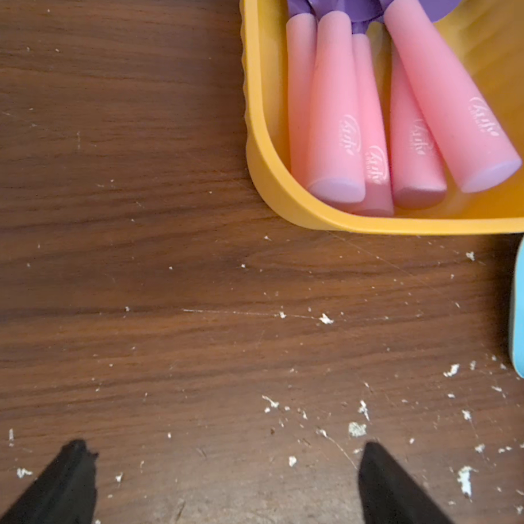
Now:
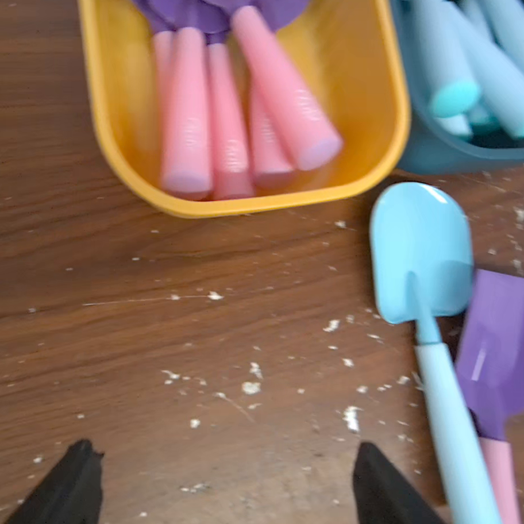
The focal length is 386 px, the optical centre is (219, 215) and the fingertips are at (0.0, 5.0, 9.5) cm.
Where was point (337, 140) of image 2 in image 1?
[519, 162]
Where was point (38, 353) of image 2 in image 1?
[129, 358]
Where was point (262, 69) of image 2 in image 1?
[423, 68]
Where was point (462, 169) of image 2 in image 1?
out of view
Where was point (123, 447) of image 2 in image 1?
[212, 477]
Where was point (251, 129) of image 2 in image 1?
[392, 136]
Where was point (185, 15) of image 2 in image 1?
out of view
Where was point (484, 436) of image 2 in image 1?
out of view
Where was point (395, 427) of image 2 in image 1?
[512, 497]
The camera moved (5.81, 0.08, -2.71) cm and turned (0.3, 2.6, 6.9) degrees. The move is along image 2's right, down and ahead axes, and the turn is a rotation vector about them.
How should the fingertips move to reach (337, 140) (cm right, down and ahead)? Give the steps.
Same point in image 1: (519, 162)
Lens distortion: small
Without the rotation = (519, 162) rotated by (-0.3, -2.6, -6.9) degrees = (484, 132)
Shift in x = 484 - 337 = 147 px
Pixels from centre = 484 - 219 = 265 px
Depth = (focal length * move right - pixels from centre * move ahead) / shift = (386 * 5.81 - 265 * (-2.71)) / 147 = (2242.66 - (-718.15)) / 147 = 2960.81 / 147 = 20.1 cm
Right of the camera ~ 6.2 cm
Down from the camera ~ -3.7 cm
From the fingertips = (right, down, depth) - fingertips = (6.2, -3.7, 20.1) - (0.0, 5.0, 9.5) = (6.2, -8.7, 10.6) cm
Between the fingers? no
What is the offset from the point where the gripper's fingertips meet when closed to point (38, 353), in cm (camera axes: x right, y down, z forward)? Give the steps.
Same point in image 1: (129, 358)
Lens distortion: small
Without the rotation = (129, 358) rotated by (-0.3, -2.6, -6.9) degrees = (128, 373)
Shift in x = 128 - 38 = 90 px
Pixels from centre = 128 - 219 = -91 px
Depth = (focal length * move right - pixels from centre * move ahead) / shift = (386 * 5.81 - (-91) * (-2.71)) / 90 = (2242.66 - 246.61) / 90 = 1996.05 / 90 = 22.2 cm
Right of the camera ~ -10.3 cm
Down from the camera ~ 7.4 cm
From the fingertips = (right, down, depth) - fingertips = (-10.3, 7.4, 22.2) - (0.0, 5.0, 9.5) = (-10.3, 2.4, 12.7) cm
Between the fingers? no
